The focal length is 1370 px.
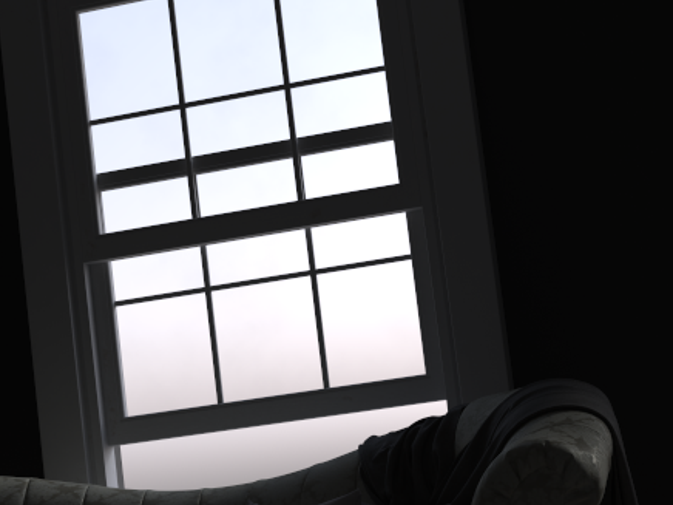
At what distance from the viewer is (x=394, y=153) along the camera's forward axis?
17.1 feet

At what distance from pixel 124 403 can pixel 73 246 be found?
2.13 feet

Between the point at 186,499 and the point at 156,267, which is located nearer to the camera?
the point at 186,499

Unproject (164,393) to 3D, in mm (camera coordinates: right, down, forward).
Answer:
(-669, 550, 5369)

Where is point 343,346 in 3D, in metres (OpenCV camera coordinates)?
(0.03, 0.36, 5.20)

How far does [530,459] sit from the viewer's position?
330 cm

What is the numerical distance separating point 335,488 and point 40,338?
1552mm

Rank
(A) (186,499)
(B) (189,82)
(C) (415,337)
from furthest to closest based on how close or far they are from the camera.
(B) (189,82) > (C) (415,337) > (A) (186,499)

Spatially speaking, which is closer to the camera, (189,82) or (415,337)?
(415,337)

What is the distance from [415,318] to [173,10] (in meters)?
1.56

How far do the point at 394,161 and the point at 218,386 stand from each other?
43.2 inches

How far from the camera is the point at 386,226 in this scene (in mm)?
5223

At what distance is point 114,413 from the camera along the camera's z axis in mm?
5379

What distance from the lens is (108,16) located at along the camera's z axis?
560 centimetres

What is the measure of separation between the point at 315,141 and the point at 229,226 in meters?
0.46

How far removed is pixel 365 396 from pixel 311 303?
42 centimetres

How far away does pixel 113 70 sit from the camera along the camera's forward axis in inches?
219

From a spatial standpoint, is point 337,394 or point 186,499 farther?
point 337,394

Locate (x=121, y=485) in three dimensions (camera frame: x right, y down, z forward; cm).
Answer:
(-90, 97, 572)

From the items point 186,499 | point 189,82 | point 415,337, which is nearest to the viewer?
point 186,499

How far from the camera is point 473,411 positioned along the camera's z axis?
425cm

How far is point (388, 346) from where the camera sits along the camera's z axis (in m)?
5.15

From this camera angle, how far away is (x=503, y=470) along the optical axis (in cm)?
333
